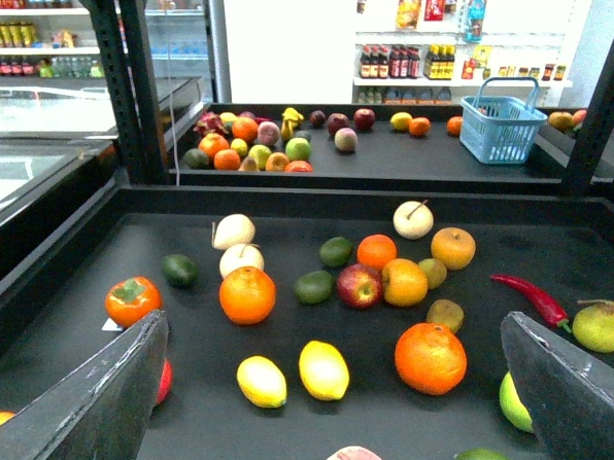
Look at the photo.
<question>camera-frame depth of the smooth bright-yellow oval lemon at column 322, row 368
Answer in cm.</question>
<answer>Approximately 57.9 cm.</answer>
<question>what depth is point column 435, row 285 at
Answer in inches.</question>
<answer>Approximately 31.6 in.</answer>
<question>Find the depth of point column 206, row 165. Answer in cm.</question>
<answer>Approximately 136.4 cm.</answer>
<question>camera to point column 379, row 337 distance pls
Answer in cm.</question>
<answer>Approximately 69.9 cm.</answer>
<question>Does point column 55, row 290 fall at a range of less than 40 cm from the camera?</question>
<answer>No.</answer>
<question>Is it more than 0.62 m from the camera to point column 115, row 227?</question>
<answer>Yes.</answer>
